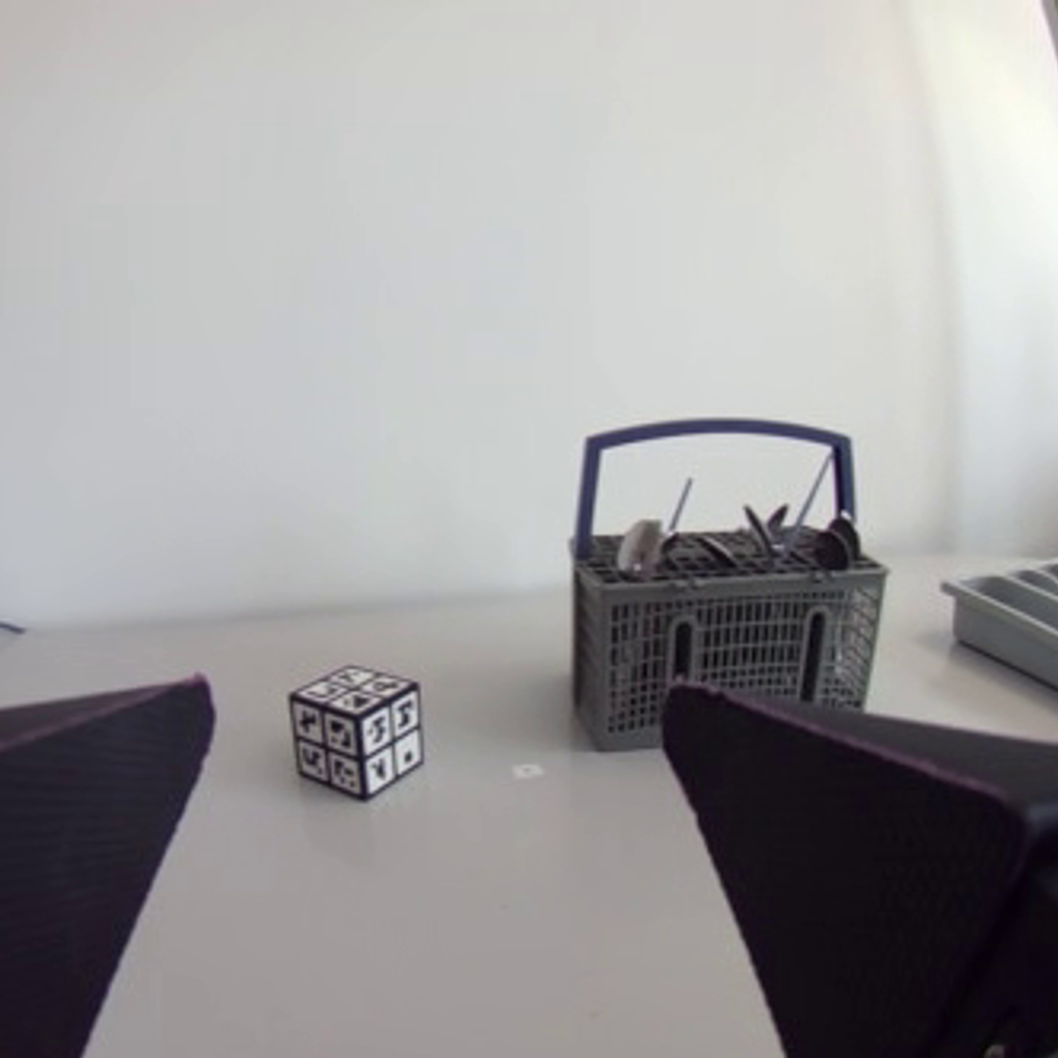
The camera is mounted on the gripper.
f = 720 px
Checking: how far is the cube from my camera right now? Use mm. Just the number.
416
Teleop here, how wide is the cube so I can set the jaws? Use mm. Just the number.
82
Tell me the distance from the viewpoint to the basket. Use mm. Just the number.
450
